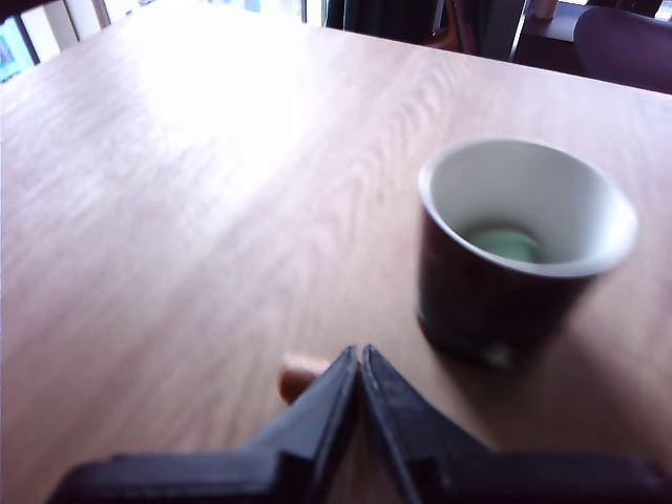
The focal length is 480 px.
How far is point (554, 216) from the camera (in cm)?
22.7
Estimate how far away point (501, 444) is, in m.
0.202
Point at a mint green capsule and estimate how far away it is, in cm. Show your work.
Position in the image: (506, 245)
Opposite edges: (471, 232), (540, 252)
Size in pixels = sqrt((540 - 471)^2 + (252 - 232)^2) = 72 px
Real size ≈ 3.4 cm
Depth = focal length * real size / size in pixels = 480 * 3.4 / 72 = 22.7 cm
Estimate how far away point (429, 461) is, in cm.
6.3
